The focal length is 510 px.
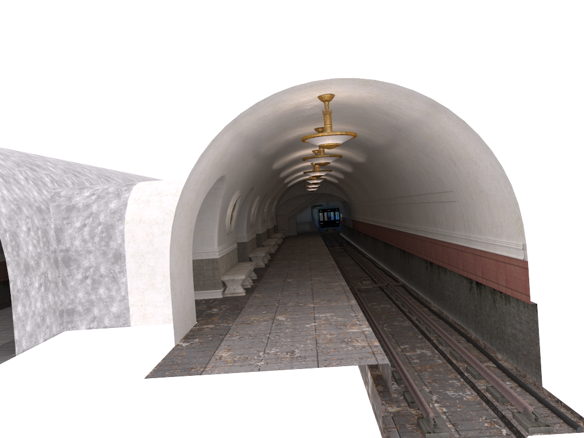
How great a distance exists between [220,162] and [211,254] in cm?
337

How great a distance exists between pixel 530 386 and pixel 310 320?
3.71 metres

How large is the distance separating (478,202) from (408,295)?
7.27 m

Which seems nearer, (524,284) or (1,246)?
(524,284)

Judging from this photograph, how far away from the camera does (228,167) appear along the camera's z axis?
10.7m

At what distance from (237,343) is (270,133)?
5050 mm

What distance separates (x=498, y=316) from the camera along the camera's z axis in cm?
952

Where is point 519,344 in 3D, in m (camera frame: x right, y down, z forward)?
(3.89, 2.14, 8.65)

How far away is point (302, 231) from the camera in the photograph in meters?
45.2

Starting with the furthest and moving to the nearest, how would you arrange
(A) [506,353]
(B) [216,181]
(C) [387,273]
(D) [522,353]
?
1. (C) [387,273]
2. (B) [216,181]
3. (A) [506,353]
4. (D) [522,353]

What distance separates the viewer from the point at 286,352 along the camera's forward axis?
7.22 meters

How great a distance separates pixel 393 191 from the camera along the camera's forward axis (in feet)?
58.2

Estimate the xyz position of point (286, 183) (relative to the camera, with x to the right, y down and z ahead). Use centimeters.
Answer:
(-34, -202, 2862)

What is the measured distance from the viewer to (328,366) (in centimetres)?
644

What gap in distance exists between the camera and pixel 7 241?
8.23 meters

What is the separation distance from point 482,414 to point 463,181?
4.45 metres

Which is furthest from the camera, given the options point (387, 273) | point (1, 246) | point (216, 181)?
point (387, 273)

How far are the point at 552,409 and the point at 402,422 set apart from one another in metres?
2.06

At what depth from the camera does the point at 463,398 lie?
7.99 metres

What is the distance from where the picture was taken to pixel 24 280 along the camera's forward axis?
334 inches

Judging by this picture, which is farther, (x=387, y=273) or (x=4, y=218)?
(x=387, y=273)

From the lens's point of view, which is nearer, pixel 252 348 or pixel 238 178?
pixel 252 348

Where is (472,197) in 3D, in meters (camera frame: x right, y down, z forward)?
(3.51, -0.42, 9.82)
